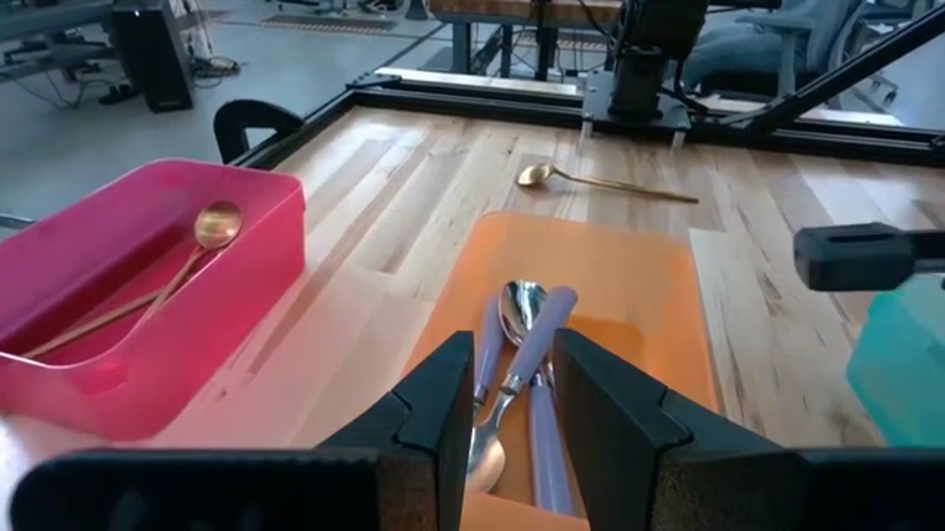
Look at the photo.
### Seen from the camera, does the gold spoon near (536, 174) appear farther or closer than the silver spoon near (488, 455)?
1) closer 2) farther
2

### Would you say the claw sits to the left of the gold spoon near (536, 174)?
1) Yes 2) No
1

### From where the camera sits, is the gold spoon near (536, 174) closer or farther than the pink bin near (110, 385)?
1) farther 2) closer
1

